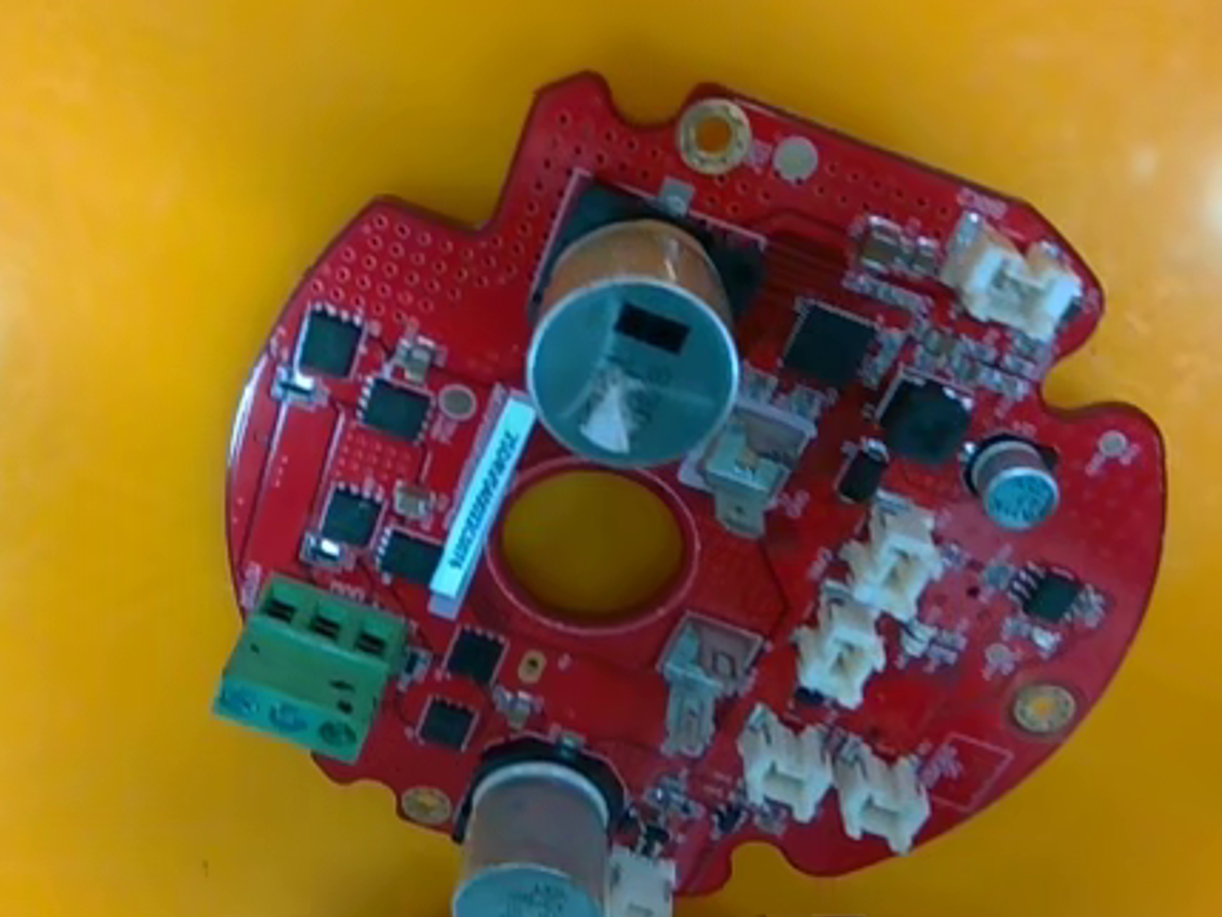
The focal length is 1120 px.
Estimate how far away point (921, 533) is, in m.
0.101
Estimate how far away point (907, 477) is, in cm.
10.4
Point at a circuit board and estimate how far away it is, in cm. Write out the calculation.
Position in the image: (853, 593)
Edge pixels: (269, 342), (1117, 660)
Span in the image = sqrt((1117 - 269)**2 + (660 - 342)**2) = 906 px
Real span ~ 8.9 cm
Distance = focal length * real span / span in the image = 1120 * 8.9 / 906 = 11.0 cm
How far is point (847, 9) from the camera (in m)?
0.092
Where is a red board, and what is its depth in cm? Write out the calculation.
Position in the image: (474, 303)
Edge pixels: (267, 347), (1131, 635)
Span in the image = sqrt((1131 - 267)**2 + (635 - 347)**2) = 911 px
Real span ~ 8.9 cm
Distance = focal length * real span / span in the image = 1120 * 8.9 / 911 = 10.9 cm
